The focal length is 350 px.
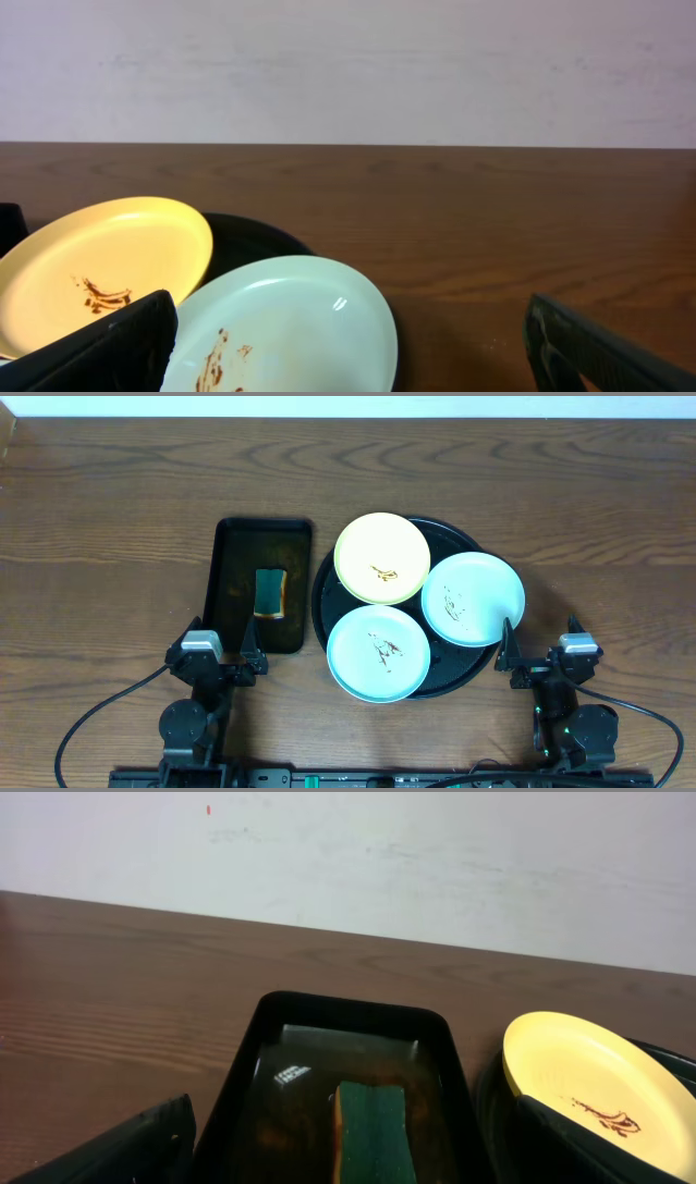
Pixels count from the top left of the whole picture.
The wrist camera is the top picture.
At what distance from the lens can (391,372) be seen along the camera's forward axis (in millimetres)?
200

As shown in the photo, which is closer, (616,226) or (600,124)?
(616,226)

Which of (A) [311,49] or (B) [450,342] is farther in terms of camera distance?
(A) [311,49]

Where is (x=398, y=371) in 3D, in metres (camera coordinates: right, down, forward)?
(0.036, 0.119, 0.236)

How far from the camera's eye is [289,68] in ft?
1.671

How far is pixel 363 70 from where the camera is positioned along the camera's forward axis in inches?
19.69

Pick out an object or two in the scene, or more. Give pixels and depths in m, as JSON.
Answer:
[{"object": "mint-blue plate", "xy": [286, 333], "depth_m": 0.240}, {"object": "yellow plate", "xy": [103, 271], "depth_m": 0.311}]

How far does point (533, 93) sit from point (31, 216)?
0.655 metres

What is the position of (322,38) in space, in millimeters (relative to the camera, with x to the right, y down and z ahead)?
(-31, -215, 486)

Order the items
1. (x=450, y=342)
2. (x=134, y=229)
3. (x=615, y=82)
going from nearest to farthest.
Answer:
(x=450, y=342) < (x=134, y=229) < (x=615, y=82)

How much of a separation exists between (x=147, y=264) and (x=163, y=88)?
0.336 metres

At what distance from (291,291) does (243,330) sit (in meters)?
0.042

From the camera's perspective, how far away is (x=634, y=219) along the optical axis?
0.367 m

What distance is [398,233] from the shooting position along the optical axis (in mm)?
363

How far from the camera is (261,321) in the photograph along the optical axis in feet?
0.818

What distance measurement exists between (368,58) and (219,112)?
9.61 inches

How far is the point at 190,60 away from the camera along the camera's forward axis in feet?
1.697

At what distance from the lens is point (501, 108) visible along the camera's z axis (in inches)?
19.85
